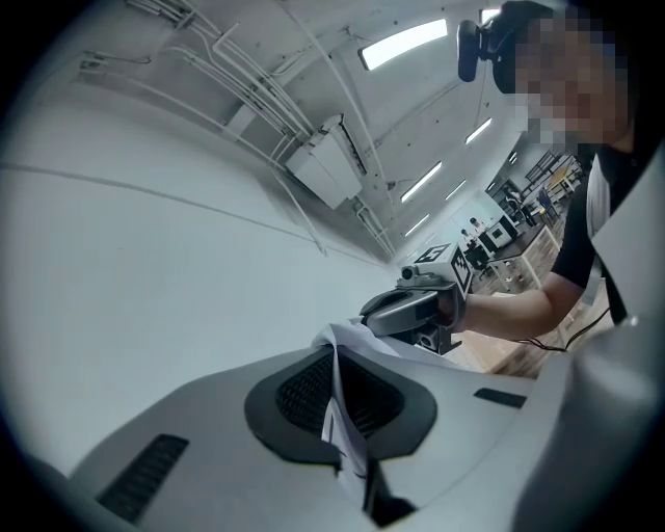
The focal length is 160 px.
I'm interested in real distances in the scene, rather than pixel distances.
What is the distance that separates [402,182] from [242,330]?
4.463 m

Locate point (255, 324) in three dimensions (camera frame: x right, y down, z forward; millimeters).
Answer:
(-191, 142, 353)

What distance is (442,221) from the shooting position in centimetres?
559.3

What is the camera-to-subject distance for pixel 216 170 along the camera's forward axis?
2.256 feet

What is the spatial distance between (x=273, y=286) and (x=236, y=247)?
18.4 centimetres

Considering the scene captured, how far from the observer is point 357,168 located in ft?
5.797

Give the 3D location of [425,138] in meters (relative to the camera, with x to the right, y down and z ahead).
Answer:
(2.112, -2.930, 2.661)

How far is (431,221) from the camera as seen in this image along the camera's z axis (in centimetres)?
578.4

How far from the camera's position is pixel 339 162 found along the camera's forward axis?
4.885ft

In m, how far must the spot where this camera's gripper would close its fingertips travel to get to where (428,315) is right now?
0.123

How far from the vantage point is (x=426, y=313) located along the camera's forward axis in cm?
16.7

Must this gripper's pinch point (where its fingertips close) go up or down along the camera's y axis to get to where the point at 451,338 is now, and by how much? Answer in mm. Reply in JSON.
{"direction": "down", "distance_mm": 47}

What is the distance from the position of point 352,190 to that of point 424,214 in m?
5.131

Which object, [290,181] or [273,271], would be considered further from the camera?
[290,181]

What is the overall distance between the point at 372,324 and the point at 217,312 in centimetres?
33.3

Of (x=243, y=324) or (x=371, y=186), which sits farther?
(x=371, y=186)

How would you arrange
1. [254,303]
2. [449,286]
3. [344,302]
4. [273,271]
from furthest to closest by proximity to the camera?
[344,302] → [273,271] → [254,303] → [449,286]

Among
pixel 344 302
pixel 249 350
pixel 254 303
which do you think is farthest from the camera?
pixel 344 302

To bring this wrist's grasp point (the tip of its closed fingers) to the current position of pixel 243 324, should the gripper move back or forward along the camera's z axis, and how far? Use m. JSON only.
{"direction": "forward", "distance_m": 0.219}

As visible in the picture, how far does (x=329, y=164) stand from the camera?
1.454 meters

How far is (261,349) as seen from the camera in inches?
12.53

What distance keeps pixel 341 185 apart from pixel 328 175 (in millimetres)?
271

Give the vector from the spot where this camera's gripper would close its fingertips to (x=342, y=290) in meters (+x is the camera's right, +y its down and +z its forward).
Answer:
(0.050, 0.082, 0.798)

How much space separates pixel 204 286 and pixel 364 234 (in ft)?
13.653

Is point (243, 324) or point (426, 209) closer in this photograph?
point (243, 324)

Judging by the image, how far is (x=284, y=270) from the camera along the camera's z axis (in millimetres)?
606

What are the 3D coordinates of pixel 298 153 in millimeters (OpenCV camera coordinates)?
(-330, -1118, 1321)
